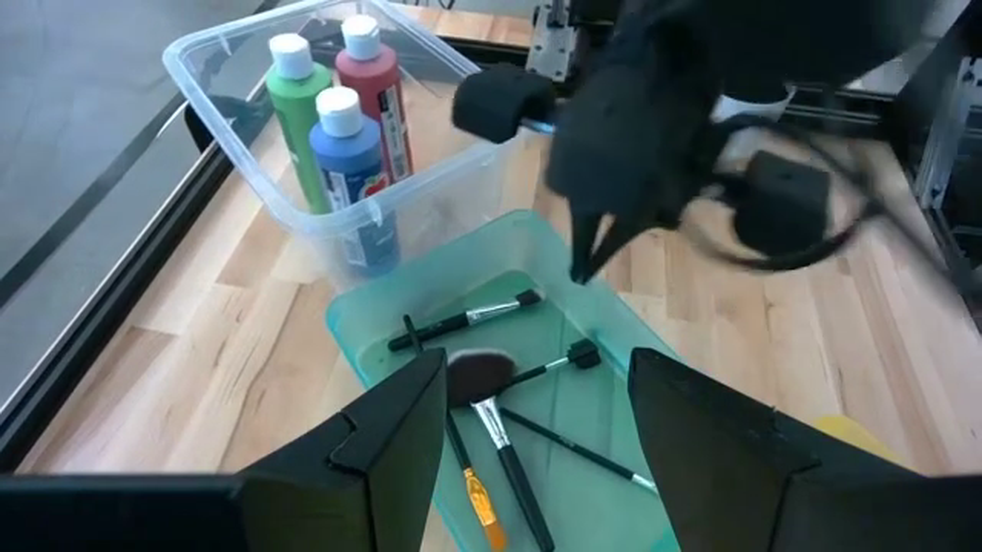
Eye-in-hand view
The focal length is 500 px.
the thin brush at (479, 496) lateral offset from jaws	2.2 centimeters to the left
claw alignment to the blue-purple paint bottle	11.2 centimeters to the left / 3.5 centimeters up
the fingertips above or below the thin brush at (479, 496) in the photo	above
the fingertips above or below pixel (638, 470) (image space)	above
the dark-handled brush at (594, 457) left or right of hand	right
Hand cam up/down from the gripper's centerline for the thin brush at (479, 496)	down
